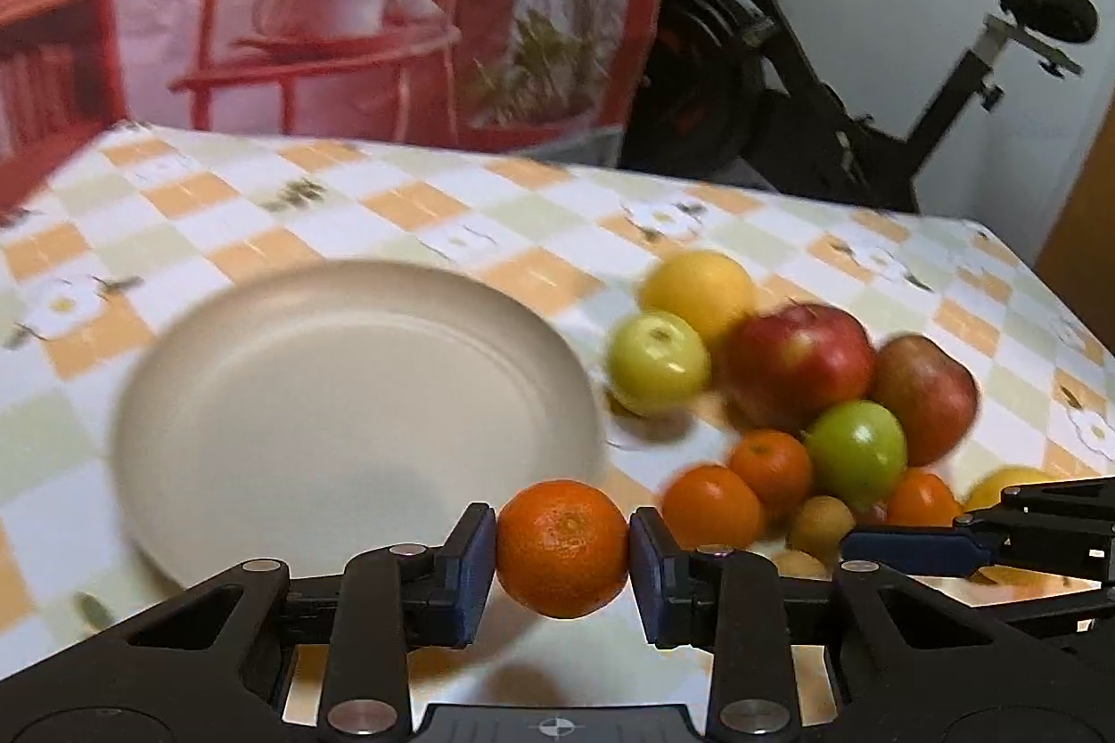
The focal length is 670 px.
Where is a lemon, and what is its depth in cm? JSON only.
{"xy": [707, 289], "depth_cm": 31.0}
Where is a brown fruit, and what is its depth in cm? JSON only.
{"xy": [920, 382], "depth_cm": 27.5}
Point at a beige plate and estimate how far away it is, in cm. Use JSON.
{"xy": [326, 414], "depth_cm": 26.8}
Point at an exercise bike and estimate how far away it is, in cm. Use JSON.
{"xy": [707, 109], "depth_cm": 134.4}
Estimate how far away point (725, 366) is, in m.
0.307
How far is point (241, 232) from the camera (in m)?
0.366
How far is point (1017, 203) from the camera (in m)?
1.202
